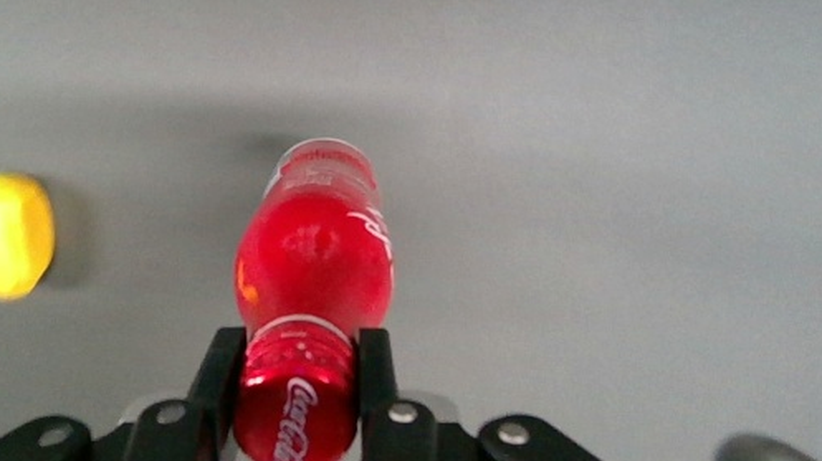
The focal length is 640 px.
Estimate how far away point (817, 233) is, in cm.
42.1
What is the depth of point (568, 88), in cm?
40.6
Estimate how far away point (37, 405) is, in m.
0.470
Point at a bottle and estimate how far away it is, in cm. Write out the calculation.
Position in the image: (313, 265)
Opposite edges: (238, 307), (386, 307)
Size in pixels = 386 - 238 = 148 px
True size: about 4.2 cm
Distance from the camera = focal length * true size / size in pixels = 640 * 4.2 / 148 = 18.2 cm
